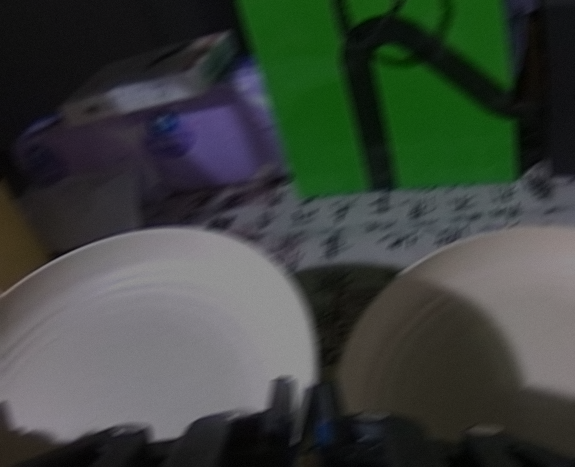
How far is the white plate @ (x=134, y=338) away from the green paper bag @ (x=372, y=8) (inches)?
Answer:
10.0 inches.
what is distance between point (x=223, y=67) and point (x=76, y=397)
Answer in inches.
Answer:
12.5 inches.
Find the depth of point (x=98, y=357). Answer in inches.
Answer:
7.7 inches.
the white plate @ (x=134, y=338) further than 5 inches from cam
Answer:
Yep.
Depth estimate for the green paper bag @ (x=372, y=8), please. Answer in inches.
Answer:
12.5 inches.
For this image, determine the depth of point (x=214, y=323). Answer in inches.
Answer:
7.6 inches.
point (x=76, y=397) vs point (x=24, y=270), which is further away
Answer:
Point (x=24, y=270).
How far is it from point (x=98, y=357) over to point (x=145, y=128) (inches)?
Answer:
11.2 inches.
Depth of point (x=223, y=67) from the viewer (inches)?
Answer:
16.9 inches.
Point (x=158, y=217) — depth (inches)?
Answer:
18.3 inches.
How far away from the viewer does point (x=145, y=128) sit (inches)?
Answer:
17.3 inches.
